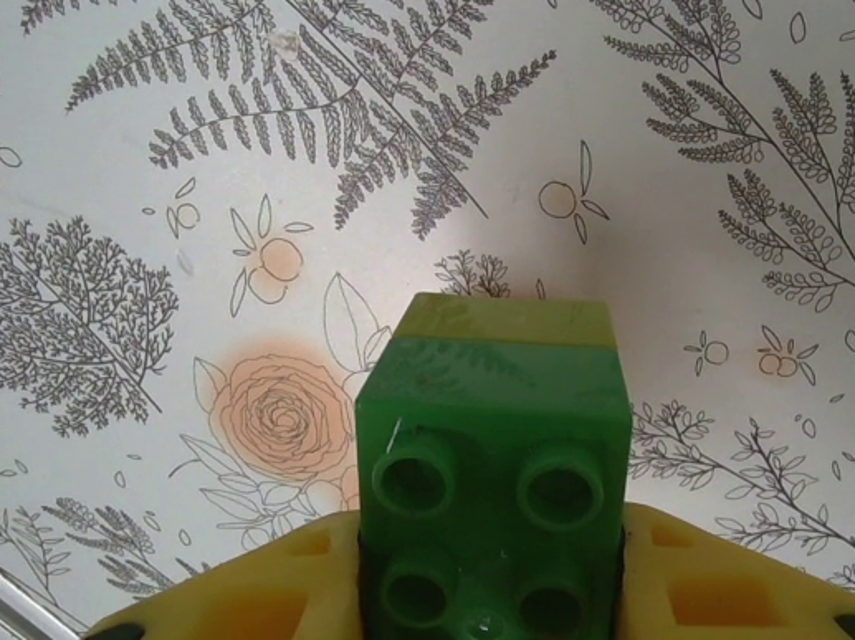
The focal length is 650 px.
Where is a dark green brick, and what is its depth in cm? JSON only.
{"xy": [498, 448], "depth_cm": 7.5}
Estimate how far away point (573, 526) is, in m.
0.073
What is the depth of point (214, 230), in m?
0.154
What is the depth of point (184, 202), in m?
0.152
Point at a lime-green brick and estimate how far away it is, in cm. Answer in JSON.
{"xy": [506, 321], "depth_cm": 9.6}
